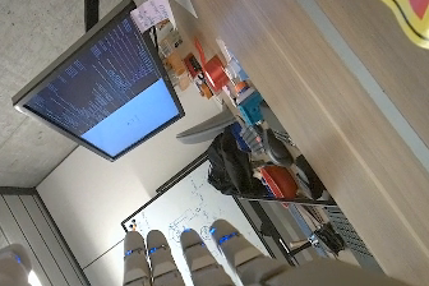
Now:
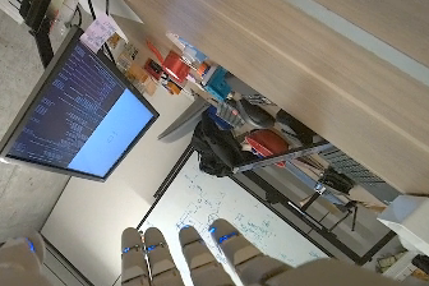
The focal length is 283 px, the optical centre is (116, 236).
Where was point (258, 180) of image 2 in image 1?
[259, 210]
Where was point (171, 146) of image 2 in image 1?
[187, 147]
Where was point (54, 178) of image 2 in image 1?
[63, 139]
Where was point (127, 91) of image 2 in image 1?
[160, 81]
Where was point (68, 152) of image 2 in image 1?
[86, 122]
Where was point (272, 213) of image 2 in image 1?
[262, 245]
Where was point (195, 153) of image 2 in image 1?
[208, 163]
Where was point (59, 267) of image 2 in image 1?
[45, 228]
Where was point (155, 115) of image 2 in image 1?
[180, 113]
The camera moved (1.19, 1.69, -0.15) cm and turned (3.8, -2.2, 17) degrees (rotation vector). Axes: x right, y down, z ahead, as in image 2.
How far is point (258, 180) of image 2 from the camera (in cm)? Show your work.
Match in image 1: (259, 210)
Lens distortion: small, but non-square pixels can throw off triangulation
Estimated depth ~ 179.4 cm
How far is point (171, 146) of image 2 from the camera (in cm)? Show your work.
Match in image 1: (187, 147)
Lens distortion: small, but non-square pixels can throw off triangulation
Estimated depth ~ 221.9 cm
